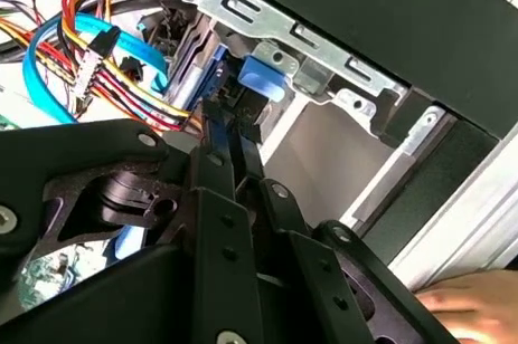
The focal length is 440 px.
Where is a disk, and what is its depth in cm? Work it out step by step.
Location: (261, 79)
Edges: (241, 67), (285, 91)
Size in the image = √((285 − 241)² + (91 − 67)²) = 50 px
Actual size ≈ 1.7 cm
Depth = focal length × actual size / size in the image = 440 × 1.7 / 50 = 15.0 cm
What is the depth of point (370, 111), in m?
0.164
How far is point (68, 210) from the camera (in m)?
0.097
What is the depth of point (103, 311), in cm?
6.9
